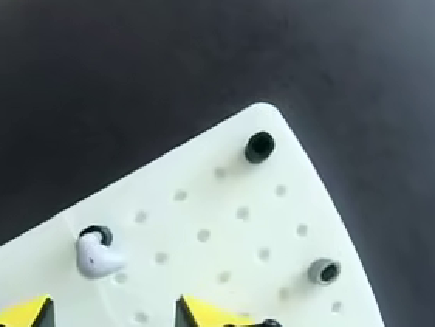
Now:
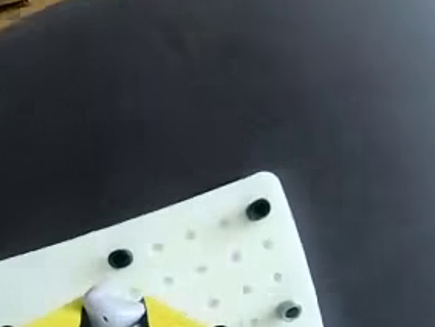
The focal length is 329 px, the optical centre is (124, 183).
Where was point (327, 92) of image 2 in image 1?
[314, 8]
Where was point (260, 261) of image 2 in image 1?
[275, 213]
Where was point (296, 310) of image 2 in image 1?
[333, 269]
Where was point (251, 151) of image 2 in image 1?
[237, 82]
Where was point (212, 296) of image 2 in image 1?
[222, 269]
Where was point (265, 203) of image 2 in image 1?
[266, 138]
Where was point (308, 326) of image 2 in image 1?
[351, 286]
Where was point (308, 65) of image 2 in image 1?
out of view
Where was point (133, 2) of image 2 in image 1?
out of view
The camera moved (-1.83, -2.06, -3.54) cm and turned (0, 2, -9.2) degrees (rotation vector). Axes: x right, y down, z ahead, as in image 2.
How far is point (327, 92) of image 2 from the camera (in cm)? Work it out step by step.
Match in image 1: (314, 8)
Lens distortion: too large to triangulate
Estimated depth ≈ 18.5 cm
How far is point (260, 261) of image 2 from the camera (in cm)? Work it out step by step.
Match in image 1: (275, 213)
Lens distortion: too large to triangulate
Estimated depth ≈ 16.9 cm
